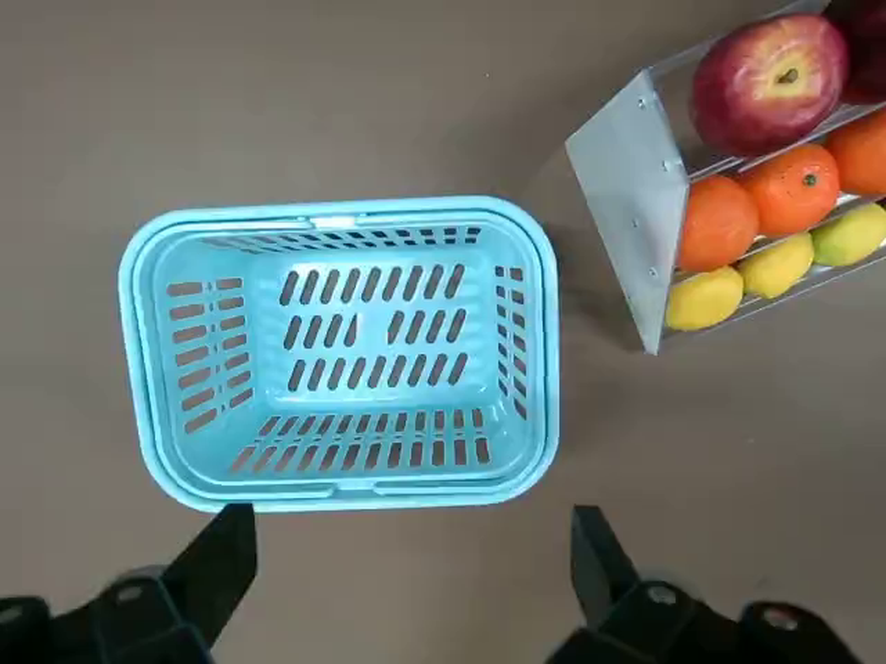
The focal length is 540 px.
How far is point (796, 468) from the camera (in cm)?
59.6
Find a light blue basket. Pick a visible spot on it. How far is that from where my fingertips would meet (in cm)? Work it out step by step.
Where the fingertips would meet: at (417, 513), depth ≈ 15.6 cm
Light blue basket: at (334, 356), depth ≈ 58.1 cm
Ahead = object depth − fingertip depth = 58.1 − 15.6 = 42.5 cm
Right of the fingertips ≈ -11.2 cm
Down from the fingertips ≈ -3.3 cm
Distance = √(ahead² + right² + down²) = √(42.5² + (-11.2)² + (-3.3)²) = 44.1 cm
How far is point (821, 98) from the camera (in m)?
0.301
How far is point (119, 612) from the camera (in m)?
0.092
